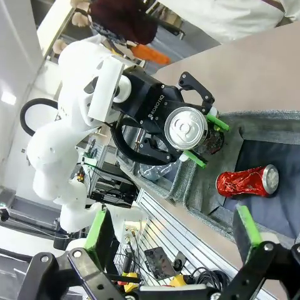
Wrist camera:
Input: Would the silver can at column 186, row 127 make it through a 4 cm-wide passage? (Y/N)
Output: N.
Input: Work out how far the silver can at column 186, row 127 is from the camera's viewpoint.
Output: Roughly 11.5 in.
